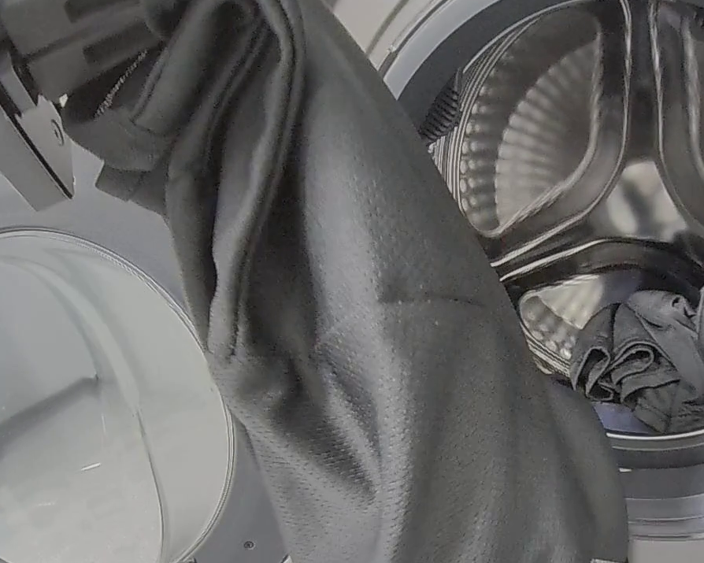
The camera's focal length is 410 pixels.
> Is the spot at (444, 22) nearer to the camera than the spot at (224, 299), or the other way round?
The spot at (224, 299).
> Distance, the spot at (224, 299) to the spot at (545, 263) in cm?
46.0 centimetres.
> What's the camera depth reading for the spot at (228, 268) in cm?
10.9 centimetres.
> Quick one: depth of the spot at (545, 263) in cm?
47.9 centimetres.
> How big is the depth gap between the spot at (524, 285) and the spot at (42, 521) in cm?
25.9 centimetres.
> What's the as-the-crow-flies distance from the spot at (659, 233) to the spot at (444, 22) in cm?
34.2 centimetres.
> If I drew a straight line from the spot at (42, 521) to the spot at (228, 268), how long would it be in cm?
33.4 centimetres.
